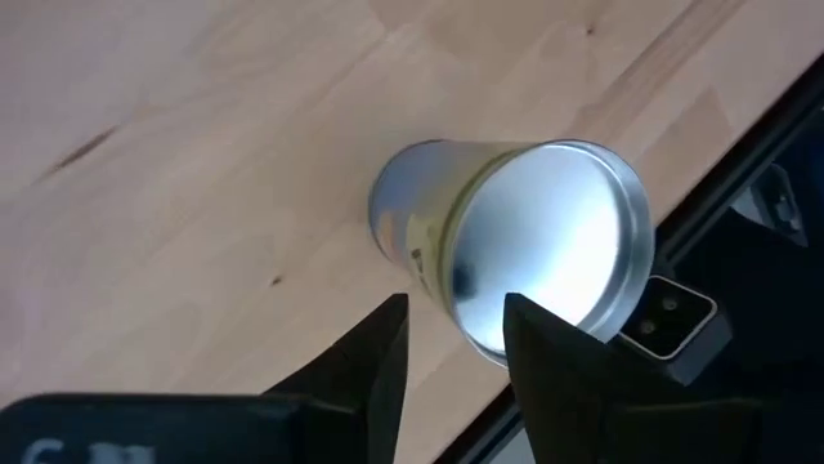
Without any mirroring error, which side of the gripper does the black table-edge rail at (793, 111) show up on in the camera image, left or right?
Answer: Right.
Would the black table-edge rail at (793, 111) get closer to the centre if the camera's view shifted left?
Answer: No.
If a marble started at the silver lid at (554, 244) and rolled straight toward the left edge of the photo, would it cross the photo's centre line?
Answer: Yes.
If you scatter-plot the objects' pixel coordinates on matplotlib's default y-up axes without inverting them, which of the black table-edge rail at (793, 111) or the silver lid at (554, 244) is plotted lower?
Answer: The black table-edge rail.
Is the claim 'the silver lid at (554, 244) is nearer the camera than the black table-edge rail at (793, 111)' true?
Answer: Yes.
